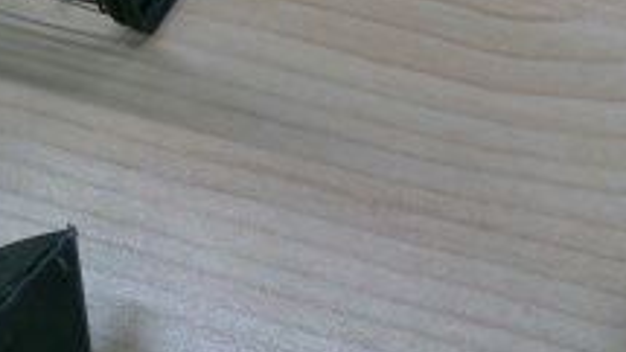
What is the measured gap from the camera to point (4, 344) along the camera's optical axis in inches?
2.58

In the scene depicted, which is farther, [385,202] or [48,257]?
[385,202]

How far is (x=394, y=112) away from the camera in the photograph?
11.7 cm

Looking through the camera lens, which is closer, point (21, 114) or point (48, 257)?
point (48, 257)

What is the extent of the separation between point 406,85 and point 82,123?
0.198ft

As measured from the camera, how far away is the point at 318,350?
0.096 m

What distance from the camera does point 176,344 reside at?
0.319 feet

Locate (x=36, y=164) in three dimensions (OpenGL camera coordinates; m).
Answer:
(-0.049, 0.002, -0.115)

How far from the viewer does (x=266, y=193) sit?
110 millimetres

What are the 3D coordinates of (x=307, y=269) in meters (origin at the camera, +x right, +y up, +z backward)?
(-0.001, -0.015, -0.103)

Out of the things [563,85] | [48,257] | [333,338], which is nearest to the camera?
[48,257]

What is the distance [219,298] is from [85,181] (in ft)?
0.109

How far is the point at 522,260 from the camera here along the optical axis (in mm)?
102

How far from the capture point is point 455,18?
0.421 feet

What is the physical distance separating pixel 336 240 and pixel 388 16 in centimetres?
5.1

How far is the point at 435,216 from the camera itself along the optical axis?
10.6 cm

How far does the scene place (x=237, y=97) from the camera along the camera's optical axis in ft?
0.396

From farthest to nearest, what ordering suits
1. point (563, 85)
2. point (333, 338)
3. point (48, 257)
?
point (563, 85), point (333, 338), point (48, 257)

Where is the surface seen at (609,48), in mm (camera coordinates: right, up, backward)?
(58, 25, -123)

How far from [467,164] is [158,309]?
5.8 centimetres

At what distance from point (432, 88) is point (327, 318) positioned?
4.9 centimetres

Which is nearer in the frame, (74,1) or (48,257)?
(48,257)
